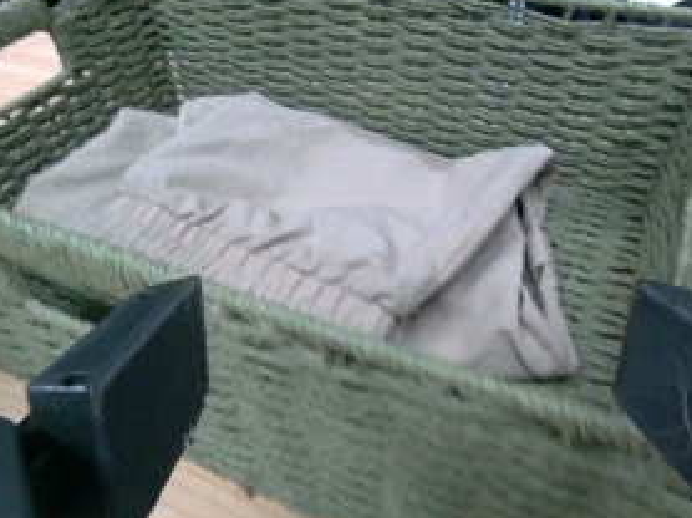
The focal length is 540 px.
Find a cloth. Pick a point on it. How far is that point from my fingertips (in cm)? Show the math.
Where the fingertips would meet: pixel (400, 317), depth ≈ 11.2 cm
Cloth: pixel (329, 222), depth ≈ 28.1 cm
Forward = object depth − fingertip depth = 28.1 − 11.2 = 16.9 cm
Right of the fingertips ≈ -2.3 cm
Down from the fingertips ≈ -3.9 cm
Total distance = √(forward² + right² + down²) = √(16.9² + (-2.3)² + (-3.9)²) = 17.5 cm
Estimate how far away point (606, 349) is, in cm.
26.5
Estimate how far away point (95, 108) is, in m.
0.383
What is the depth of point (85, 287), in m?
0.168
